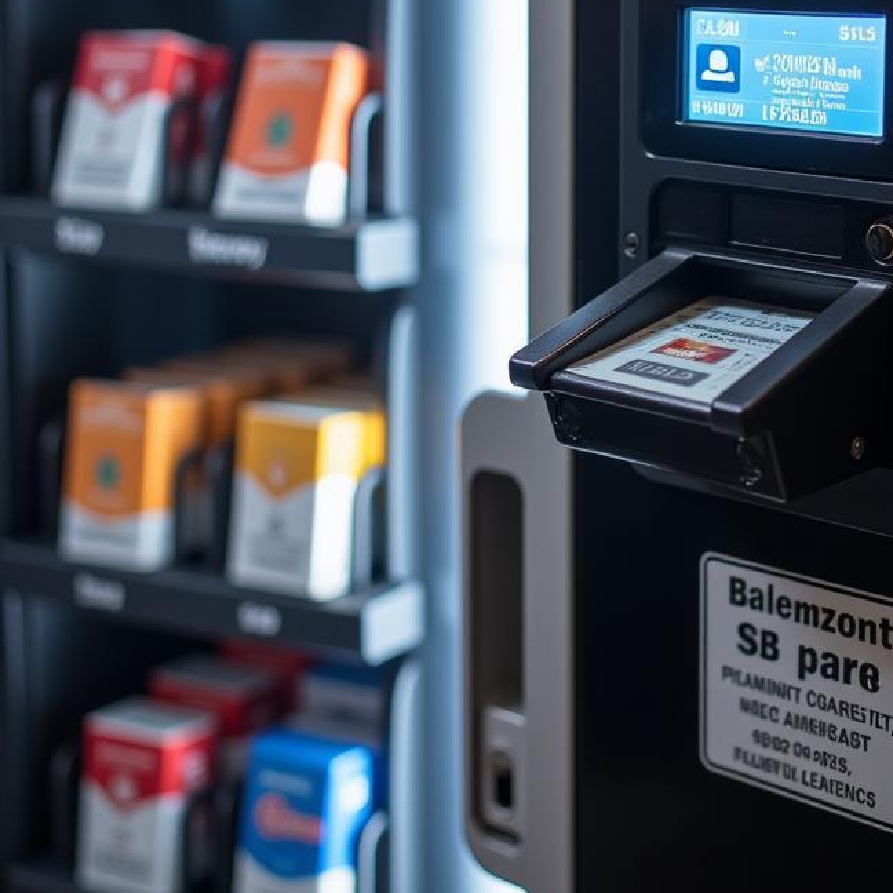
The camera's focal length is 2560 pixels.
Does the yellow cigarette pack at pixel x=296, y=496 or the dispensing tray sit farther from the camera?

The yellow cigarette pack

Along the viewing direction, how far away is the black bezel around screen at pixel x=771, y=141?

807 mm

Longest visible extent of the yellow cigarette pack at pixel x=296, y=496?

94 mm

